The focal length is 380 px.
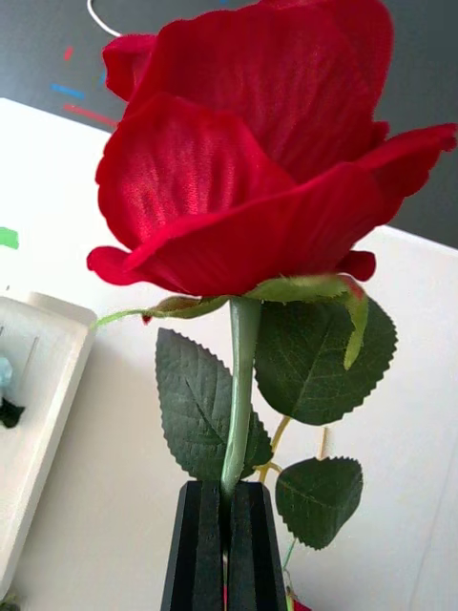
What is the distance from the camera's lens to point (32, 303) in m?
0.376

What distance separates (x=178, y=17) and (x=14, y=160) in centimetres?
115.6

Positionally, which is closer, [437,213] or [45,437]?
[45,437]

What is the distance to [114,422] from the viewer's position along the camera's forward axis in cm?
47.7

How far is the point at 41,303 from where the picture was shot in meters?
0.380

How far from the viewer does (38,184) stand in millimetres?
507

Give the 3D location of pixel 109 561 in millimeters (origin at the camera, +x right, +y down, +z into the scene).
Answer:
(-147, 320, 461)

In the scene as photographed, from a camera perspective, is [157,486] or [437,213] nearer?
[157,486]

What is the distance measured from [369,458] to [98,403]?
0.354 metres

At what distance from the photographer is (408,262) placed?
0.498 metres

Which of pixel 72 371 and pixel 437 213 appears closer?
pixel 72 371

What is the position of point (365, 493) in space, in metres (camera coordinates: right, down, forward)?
(0.176, 0.237, 0.470)

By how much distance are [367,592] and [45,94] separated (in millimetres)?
1568

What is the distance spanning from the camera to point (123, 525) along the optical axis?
0.465 meters

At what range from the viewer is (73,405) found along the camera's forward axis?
480mm

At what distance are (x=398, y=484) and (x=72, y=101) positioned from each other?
4.692 feet

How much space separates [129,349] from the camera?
1.596ft

